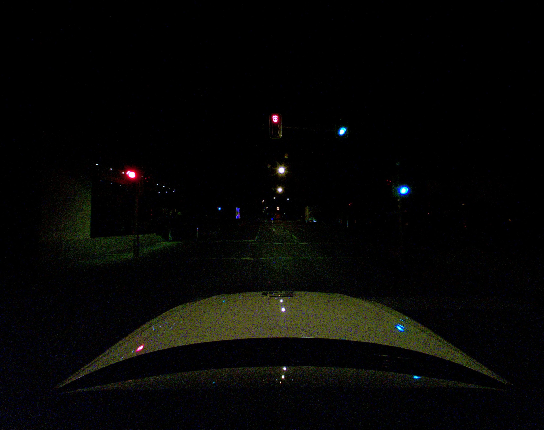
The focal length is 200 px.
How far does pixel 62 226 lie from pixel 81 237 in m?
0.76

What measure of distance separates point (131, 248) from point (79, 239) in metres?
2.41

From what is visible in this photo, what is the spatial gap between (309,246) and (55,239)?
9.30m

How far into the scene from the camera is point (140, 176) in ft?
25.9

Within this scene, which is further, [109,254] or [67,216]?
[109,254]

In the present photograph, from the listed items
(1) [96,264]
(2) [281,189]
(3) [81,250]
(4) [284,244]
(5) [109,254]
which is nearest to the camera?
(1) [96,264]

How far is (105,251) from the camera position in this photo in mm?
7910

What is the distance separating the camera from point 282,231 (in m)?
19.7

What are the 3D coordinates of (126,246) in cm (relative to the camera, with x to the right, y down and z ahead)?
(-661, 142, 900)

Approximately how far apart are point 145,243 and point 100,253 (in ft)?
8.50

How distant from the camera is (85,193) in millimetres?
7149

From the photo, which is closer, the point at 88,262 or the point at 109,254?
the point at 88,262

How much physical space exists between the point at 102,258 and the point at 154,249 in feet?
6.85

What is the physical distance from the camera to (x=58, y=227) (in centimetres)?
628

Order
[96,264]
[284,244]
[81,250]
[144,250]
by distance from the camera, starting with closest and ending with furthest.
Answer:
[96,264]
[81,250]
[144,250]
[284,244]

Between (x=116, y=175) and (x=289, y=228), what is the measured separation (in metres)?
18.0

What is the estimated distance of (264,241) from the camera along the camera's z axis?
39.8 feet

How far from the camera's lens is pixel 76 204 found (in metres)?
6.84

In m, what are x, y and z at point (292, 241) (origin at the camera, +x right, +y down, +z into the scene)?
(0.99, 1.62, 12.26)

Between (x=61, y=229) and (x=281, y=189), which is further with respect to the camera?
(x=281, y=189)

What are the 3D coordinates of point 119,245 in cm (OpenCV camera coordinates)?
(-661, 131, 862)

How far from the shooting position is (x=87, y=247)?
717cm

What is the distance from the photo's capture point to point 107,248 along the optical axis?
26.4ft
